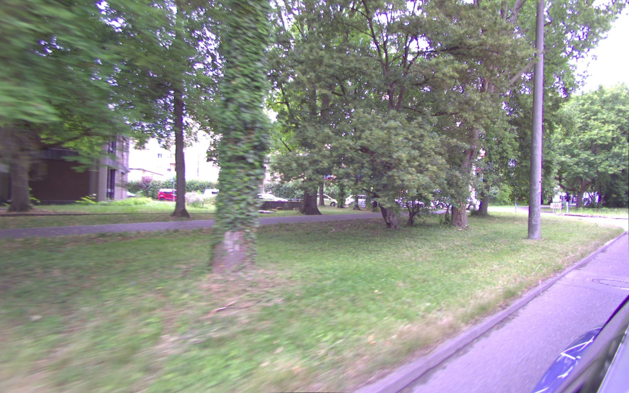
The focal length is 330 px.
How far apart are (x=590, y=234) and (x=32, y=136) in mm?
15160

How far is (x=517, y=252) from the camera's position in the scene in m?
8.08

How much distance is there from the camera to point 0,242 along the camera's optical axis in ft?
25.1

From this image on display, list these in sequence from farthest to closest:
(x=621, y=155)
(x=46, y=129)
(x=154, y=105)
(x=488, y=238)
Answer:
(x=621, y=155), (x=488, y=238), (x=154, y=105), (x=46, y=129)

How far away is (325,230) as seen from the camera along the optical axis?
1251 centimetres

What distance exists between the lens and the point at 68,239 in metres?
8.66

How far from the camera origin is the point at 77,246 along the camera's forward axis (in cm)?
781

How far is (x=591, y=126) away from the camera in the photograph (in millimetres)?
37626

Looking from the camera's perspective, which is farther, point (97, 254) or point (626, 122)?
point (626, 122)

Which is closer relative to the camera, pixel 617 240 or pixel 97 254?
pixel 97 254

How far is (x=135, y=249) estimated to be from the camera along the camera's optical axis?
303 inches

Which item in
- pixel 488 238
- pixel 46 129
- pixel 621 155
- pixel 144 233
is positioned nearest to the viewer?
pixel 46 129

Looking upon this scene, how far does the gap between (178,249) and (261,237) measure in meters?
2.96

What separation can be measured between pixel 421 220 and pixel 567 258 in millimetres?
10991

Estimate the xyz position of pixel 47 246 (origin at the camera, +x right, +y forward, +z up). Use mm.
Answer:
(-6276, 7748, -1239)

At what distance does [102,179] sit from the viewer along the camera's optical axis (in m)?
21.4

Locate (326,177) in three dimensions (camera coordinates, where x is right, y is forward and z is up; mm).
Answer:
(393, 7958, 356)

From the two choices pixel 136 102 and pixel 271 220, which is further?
pixel 271 220

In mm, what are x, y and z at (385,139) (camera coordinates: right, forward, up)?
(1678, 7256, 1139)

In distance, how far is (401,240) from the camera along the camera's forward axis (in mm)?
9978

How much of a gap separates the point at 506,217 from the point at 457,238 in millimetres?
11773

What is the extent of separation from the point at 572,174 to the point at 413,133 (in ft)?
136

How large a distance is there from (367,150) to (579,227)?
12042mm
